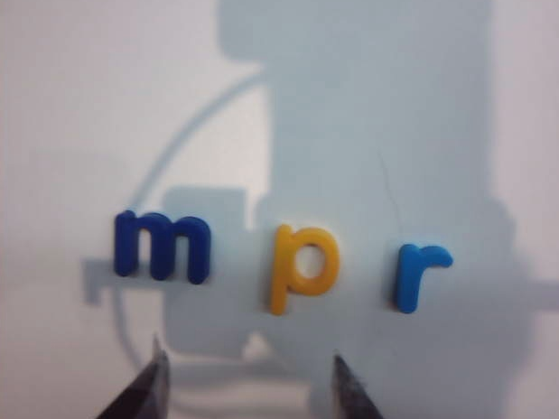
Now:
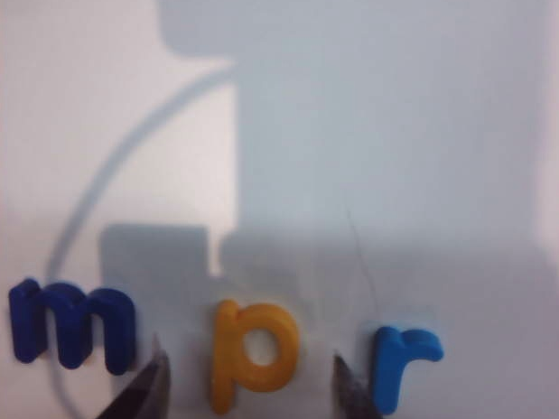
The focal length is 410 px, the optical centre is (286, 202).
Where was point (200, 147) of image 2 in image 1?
[266, 103]
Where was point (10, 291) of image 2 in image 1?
[116, 217]
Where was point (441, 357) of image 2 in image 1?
[451, 263]
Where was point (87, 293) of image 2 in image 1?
[173, 220]
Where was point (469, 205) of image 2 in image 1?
[471, 145]
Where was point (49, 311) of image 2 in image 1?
[145, 232]
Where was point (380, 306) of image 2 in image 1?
[403, 227]
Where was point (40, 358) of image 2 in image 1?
[134, 272]
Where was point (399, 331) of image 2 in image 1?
[418, 247]
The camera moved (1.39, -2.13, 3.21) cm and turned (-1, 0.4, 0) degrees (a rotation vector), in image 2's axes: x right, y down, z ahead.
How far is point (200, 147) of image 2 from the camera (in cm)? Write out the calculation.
In image 1: (266, 103)
Lens distortion: small
Without the rotation = (266, 103) rotated by (1, -0.4, 0) degrees = (263, 95)
Shift in x = 263 - 200 = 63 px
Pixels from centre = 263 - 286 = -23 px
Depth = (focal length * move right - pixels from centre * move ahead) / shift = (410 * 1.39 - (-23) * 3.21) / 63 = (569.9 - (-73.83)) / 63 = 643.73 / 63 = 10.2 cm
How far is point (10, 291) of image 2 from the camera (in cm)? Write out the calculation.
In image 1: (116, 217)
Lens distortion: small
Without the rotation = (116, 217) rotated by (1, -0.4, 0) degrees = (113, 210)
Shift in x = 113 - 10 = 103 px
Pixels from centre = 113 - 286 = -173 px
Depth = (focal length * move right - pixels from centre * move ahead) / shift = (410 * 1.39 - (-173) * 3.21) / 103 = (569.9 - (-555.33)) / 103 = 1125.23 / 103 = 10.9 cm
